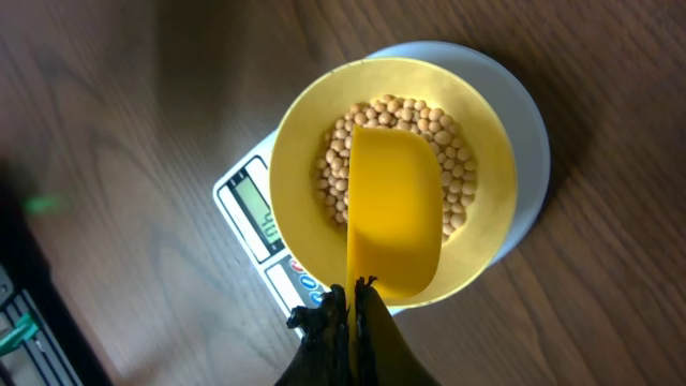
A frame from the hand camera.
(1) How far would I have to move to get from the beans at (460, 161) to the spot at pixel (646, 331) in a straight line?
(A) 7.5 cm
(B) 32.9 cm
(C) 15.7 cm
Solution: C
(2) Along the viewing direction, how far away is the bowl at (295, 151)?
(A) 18.9 cm
(B) 10.2 cm
Solution: A
(3) how far is the yellow scoop at (393, 209) from the bowl at (295, 151) in real life
(A) 6.0 cm
(B) 9.2 cm
Solution: B
(4) How far back from the lens is the yellow scoop at (393, 209)?
(A) 11.1 cm
(B) 16.2 cm
Solution: A
(5) Using depth, how far is the spot at pixel (289, 277) from the spot at pixel (91, 71)?
(A) 53.3 cm
(B) 13.5 cm
(C) 26.9 cm
(D) 6.8 cm
Solution: C
(6) Work out how far the spot at pixel (172, 240) is from the camera's viewpoint.
(A) 19.8 cm
(B) 31.5 cm
Solution: B
